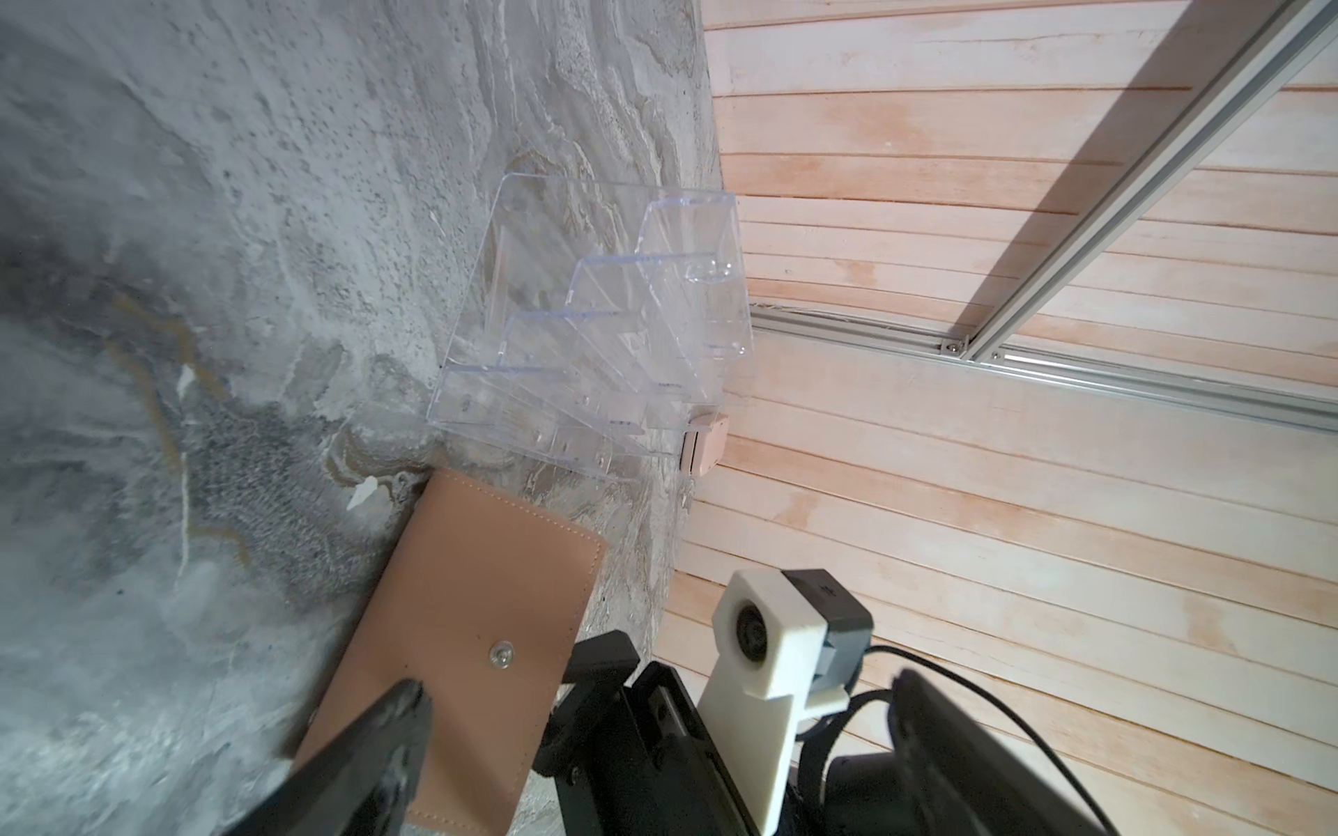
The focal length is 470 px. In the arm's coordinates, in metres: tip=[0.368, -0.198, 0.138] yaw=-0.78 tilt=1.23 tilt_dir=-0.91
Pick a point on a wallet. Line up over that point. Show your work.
Wallet: pixel (490, 570)
Where the gripper would land: (243, 539)
Offset right in the picture ~ 0.041 m
Offset up in the picture ~ -0.043 m
Picture right, in the arm's axes = (cos(yaw), sin(yaw)) = (cos(-0.78), sin(-0.78)) = (0.711, -0.703)
Picture up, in the arm's axes = (-sin(yaw), cos(yaw)) = (0.703, 0.711)
Move = offset right * picture right + offset up * picture up = 0.041 * (0.711, -0.703) + (-0.043) * (0.703, 0.711) = (-0.001, -0.059) m
Goal = tip + move = (0.368, -0.198) + (-0.001, -0.059) = (0.367, -0.257) m
Length of the move = sqrt((-0.001)**2 + (-0.059)**2) = 0.059 m
Lined up before the move (within 0.02 m)? 0.059 >= 0.02, so no
